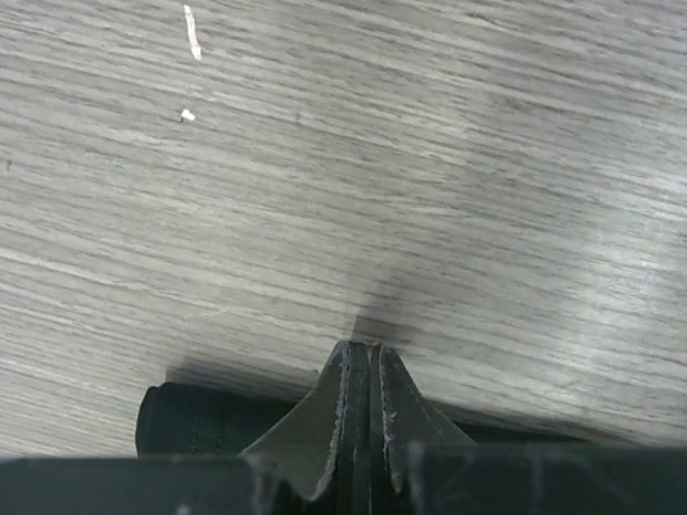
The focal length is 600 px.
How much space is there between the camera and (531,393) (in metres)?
0.150

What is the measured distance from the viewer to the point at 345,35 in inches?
5.05

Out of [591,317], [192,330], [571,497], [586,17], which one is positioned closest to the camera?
[571,497]

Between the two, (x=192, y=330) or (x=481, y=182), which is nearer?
(x=481, y=182)

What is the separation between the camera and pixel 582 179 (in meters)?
0.129

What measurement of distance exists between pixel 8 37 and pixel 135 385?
93mm

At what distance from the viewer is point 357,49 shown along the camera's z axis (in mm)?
129

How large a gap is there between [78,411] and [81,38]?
0.105 metres

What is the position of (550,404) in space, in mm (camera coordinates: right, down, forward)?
(53, 38, 150)

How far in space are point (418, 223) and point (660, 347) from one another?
66 millimetres

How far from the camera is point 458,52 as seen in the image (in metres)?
0.125

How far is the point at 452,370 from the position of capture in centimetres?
15.2

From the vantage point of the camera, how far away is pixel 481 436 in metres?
0.155

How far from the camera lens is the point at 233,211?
0.484ft

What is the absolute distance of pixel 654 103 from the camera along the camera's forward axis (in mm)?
121

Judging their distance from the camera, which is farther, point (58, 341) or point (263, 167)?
point (58, 341)

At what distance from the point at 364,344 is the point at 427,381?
0.019m

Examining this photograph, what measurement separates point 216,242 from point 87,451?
0.086 meters

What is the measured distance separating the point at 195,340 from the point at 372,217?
0.060m

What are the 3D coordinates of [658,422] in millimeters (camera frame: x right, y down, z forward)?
(80, 42, 146)

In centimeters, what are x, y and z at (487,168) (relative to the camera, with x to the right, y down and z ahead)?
(3.2, -2.0, 13.2)

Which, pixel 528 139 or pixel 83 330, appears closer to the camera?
pixel 528 139

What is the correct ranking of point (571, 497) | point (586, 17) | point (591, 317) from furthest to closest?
point (591, 317)
point (586, 17)
point (571, 497)
